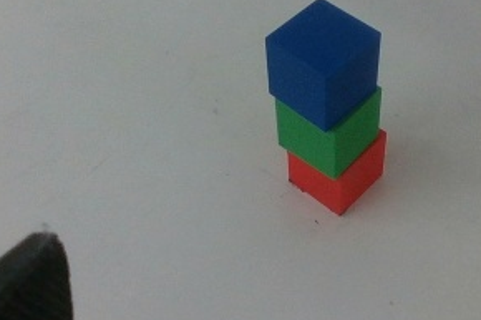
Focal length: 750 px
What is the direct line distance between the green cube located at column 332, row 148 and the blue cube located at column 320, row 50? Answer: Around 7.1 cm.
Looking at the picture, what's the actual width of the blue cube located at column 320, row 50? Answer: Around 7.1 cm.
